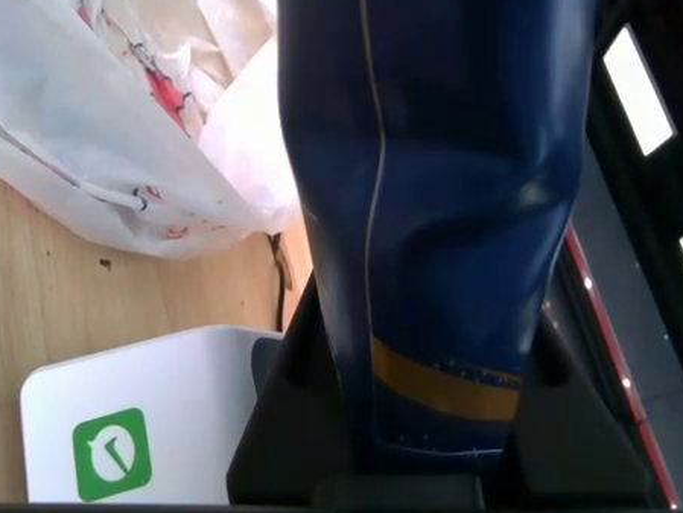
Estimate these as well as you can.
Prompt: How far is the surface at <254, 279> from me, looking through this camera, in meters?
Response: Somewhere near 0.362 meters.

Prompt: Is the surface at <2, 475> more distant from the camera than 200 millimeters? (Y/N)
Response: N

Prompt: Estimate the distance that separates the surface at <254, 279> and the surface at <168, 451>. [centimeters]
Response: They're about 24.3 centimeters apart.

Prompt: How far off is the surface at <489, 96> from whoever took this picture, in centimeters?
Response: About 4.5 centimeters.

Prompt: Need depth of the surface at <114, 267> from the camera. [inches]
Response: Maybe 7.7 inches.

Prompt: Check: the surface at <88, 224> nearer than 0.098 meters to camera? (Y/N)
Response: N

